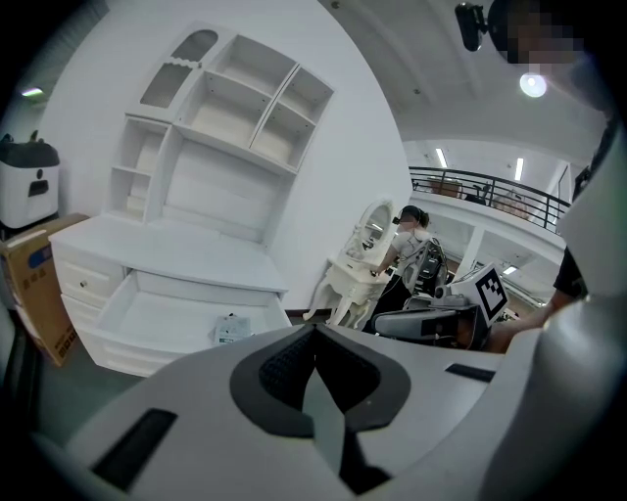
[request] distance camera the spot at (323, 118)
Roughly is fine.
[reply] 70 cm
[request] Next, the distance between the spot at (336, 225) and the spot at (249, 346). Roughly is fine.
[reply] 137 cm
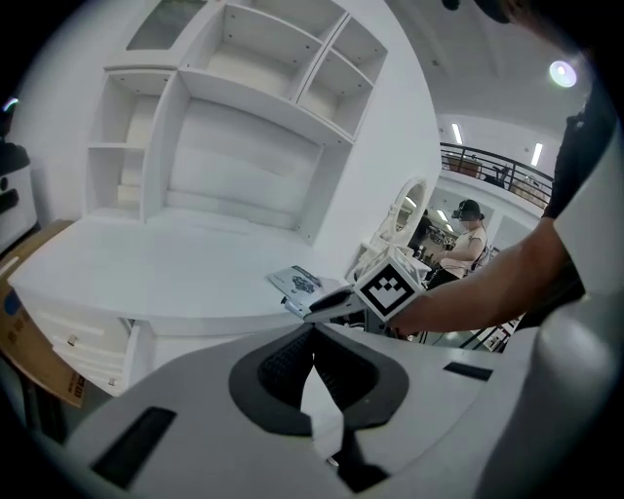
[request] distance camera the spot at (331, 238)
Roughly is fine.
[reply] 108 cm
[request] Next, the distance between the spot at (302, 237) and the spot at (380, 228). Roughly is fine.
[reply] 90 cm
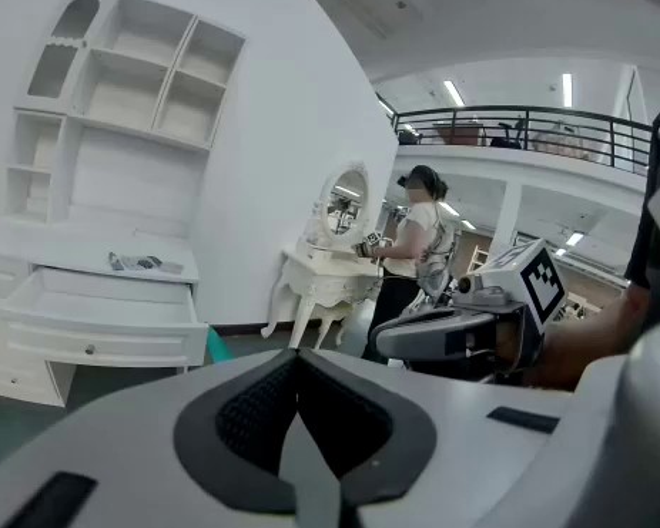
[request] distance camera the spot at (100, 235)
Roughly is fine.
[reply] 63 cm
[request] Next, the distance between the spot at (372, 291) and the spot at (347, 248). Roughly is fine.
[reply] 43 cm
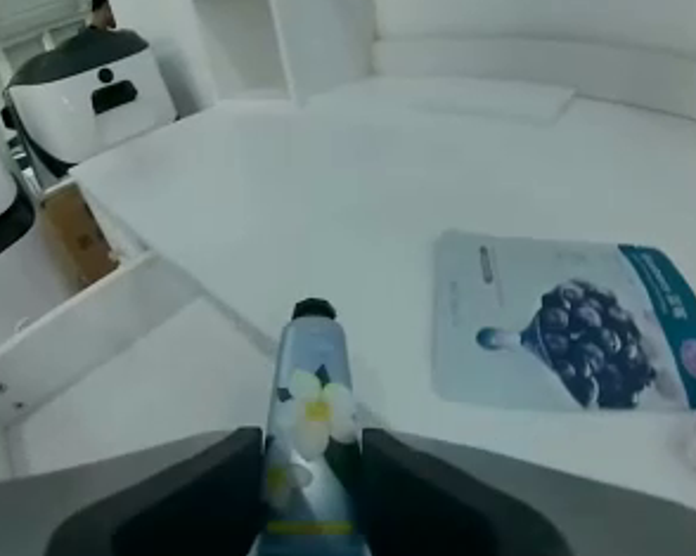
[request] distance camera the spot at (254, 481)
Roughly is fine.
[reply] 10 cm
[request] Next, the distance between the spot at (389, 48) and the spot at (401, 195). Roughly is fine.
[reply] 53 cm
